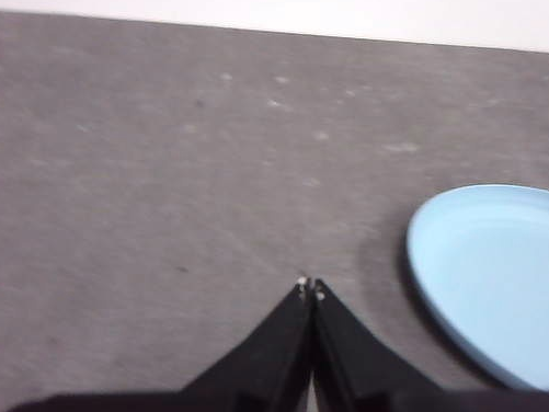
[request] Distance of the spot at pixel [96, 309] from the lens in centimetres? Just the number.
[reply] 28
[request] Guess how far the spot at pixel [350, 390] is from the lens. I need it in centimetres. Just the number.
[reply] 8
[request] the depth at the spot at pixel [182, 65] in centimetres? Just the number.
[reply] 60
